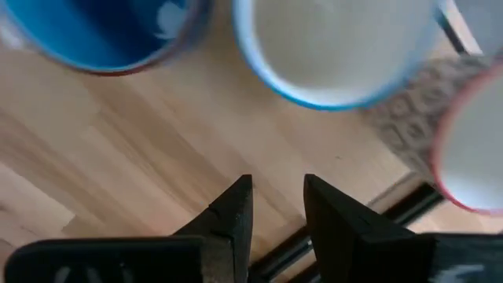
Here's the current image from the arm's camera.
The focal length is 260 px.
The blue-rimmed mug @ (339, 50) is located 65 mm from the end effector's fingertips.
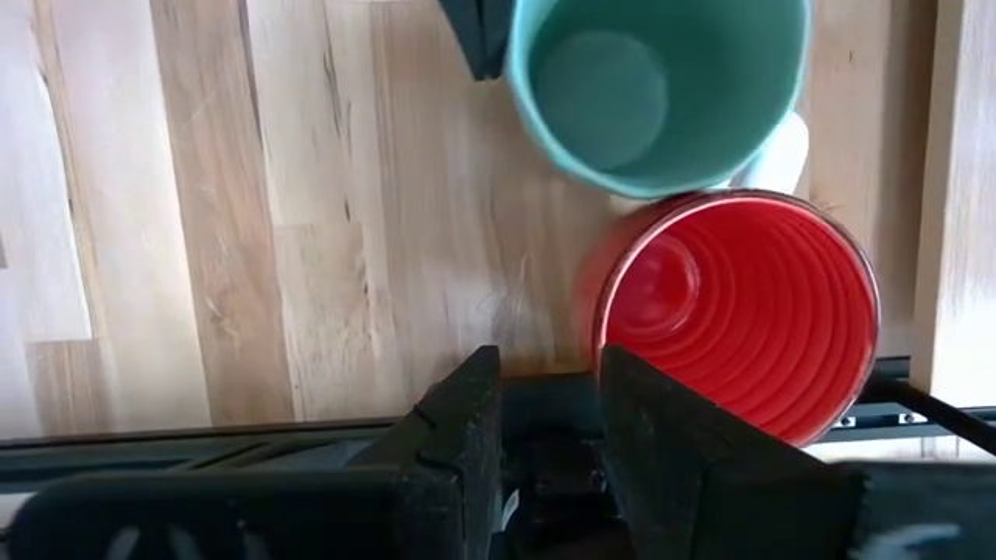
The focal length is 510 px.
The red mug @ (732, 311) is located 147 mm from the end effector's fingertips.
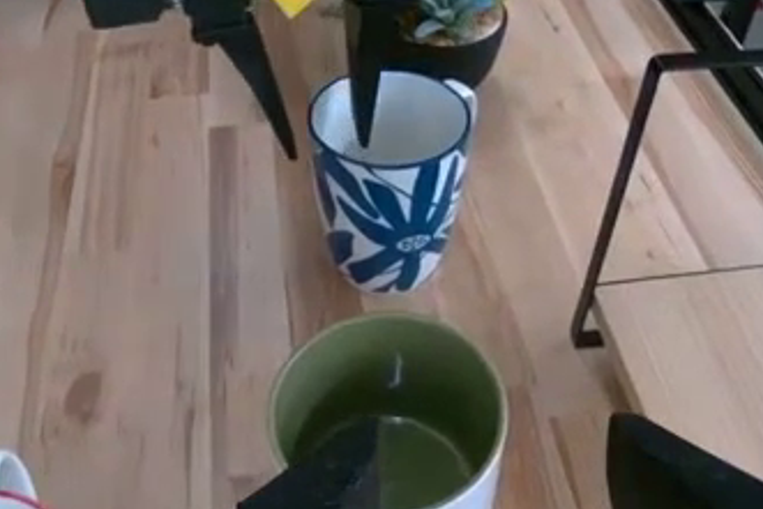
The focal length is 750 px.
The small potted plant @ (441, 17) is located 445 mm from the end effector's fingertips.
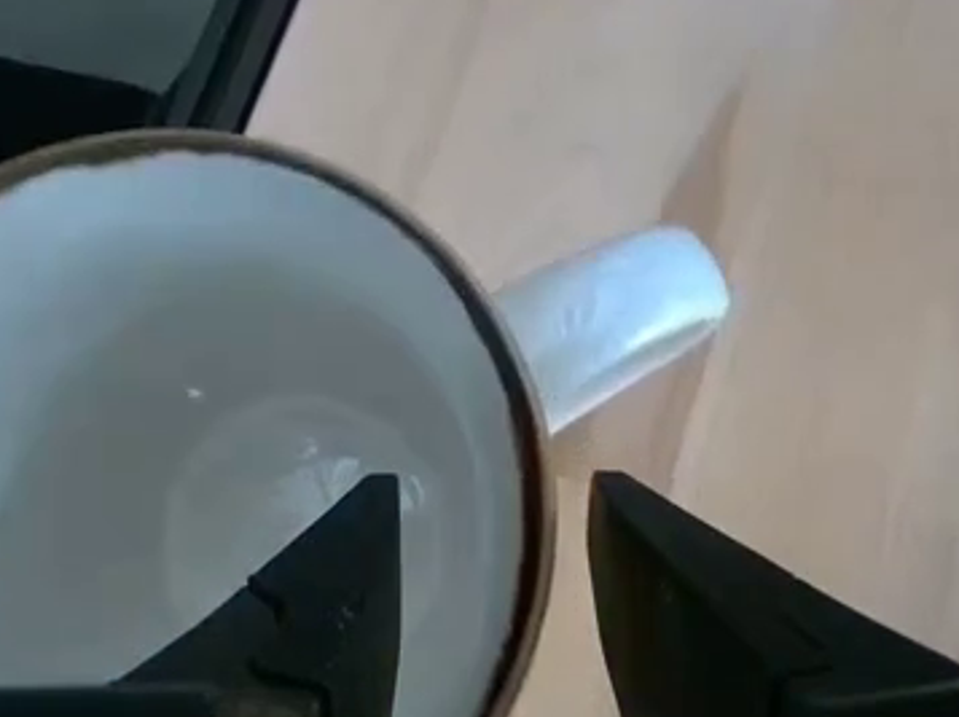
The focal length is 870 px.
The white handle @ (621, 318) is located 34 mm from the end effector's fingertips.
